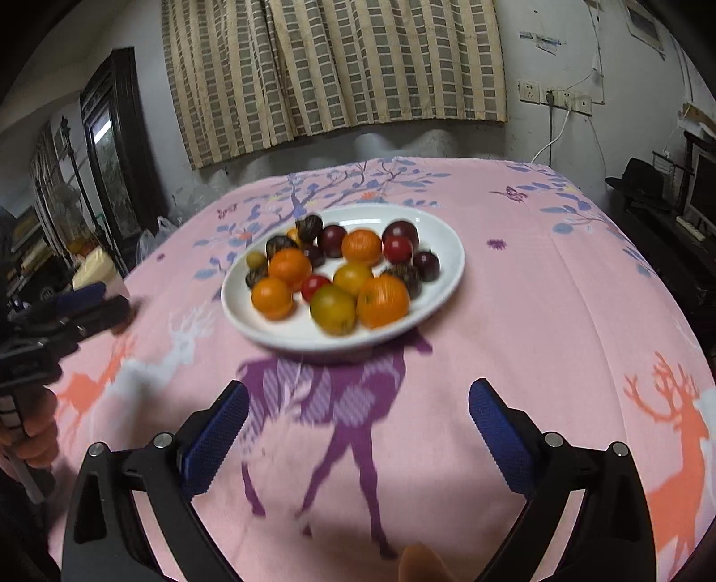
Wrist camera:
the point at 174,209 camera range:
52.6 in.
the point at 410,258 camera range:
10.4 in.
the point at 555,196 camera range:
14.5 in.
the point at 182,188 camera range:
50.2 in.
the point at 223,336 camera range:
10.3 in.
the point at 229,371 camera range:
8.9 in.
